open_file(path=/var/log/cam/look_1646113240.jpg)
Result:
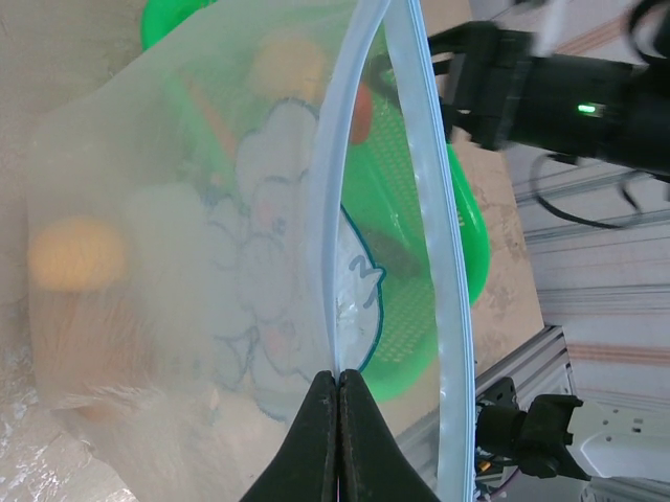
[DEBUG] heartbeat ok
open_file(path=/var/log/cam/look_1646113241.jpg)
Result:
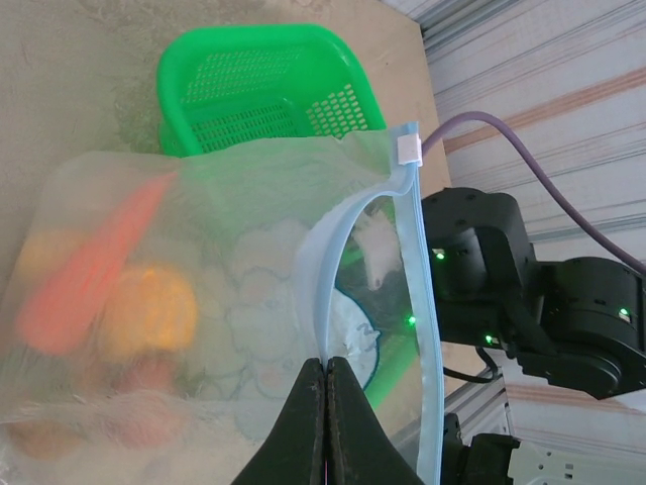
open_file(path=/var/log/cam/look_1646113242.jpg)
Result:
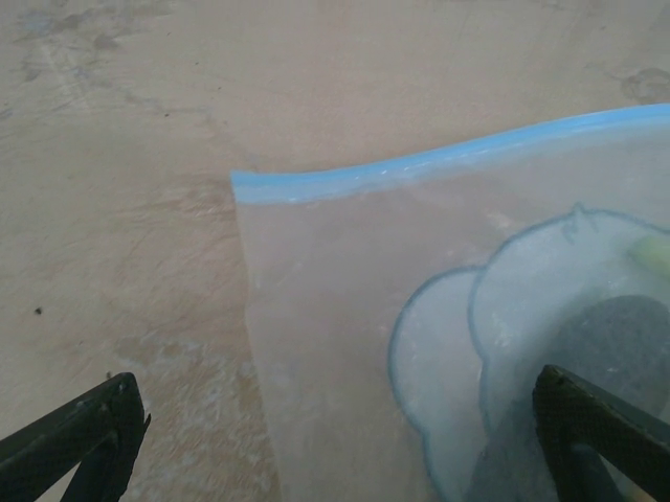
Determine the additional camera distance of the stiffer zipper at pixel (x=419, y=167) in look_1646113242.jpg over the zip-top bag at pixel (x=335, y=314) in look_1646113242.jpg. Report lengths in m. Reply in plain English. That's about 0.052 meters.
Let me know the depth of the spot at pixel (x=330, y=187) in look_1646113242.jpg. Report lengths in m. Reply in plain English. 0.214 meters.
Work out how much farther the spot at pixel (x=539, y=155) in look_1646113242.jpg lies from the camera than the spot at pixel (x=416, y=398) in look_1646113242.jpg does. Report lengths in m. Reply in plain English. Around 0.082 meters deeper.
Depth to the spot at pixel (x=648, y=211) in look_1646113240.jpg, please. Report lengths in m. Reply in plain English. Somewhere near 0.633 meters.
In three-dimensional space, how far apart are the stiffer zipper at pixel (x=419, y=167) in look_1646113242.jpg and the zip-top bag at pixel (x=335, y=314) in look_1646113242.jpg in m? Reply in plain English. Roughly 0.101 meters in a straight line.
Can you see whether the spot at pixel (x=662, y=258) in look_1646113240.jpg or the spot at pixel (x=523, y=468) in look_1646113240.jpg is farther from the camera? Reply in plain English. The spot at pixel (x=662, y=258) in look_1646113240.jpg, it's more distant.
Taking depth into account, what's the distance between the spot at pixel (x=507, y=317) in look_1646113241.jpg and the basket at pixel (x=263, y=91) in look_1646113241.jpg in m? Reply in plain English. That's roughly 0.356 meters.
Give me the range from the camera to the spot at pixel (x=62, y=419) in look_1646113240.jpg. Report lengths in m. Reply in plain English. About 0.289 meters from the camera.
